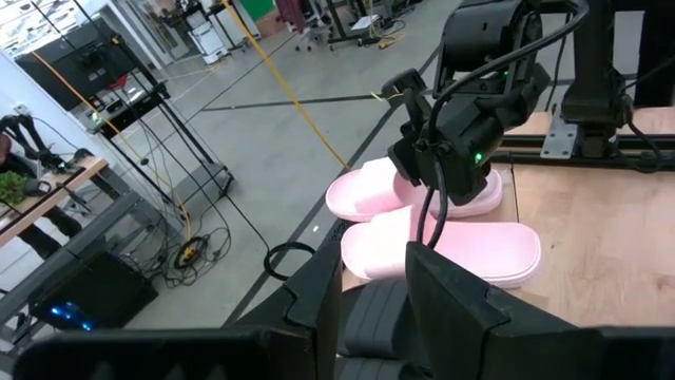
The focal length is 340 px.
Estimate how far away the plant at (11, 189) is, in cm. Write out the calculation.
True span ~ 21.3 cm
Endpoints: (9, 204), (14, 172)
Span in pixels = sqrt((14 - 9)**2 + (204 - 172)**2) = 32 px
Distance from the camera = focal length * true span / span in pixels = 340 * 21.3 / 32 = 226.3 cm
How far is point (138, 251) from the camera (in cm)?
245.7
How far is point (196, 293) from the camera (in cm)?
214.0
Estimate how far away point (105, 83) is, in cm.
229.8
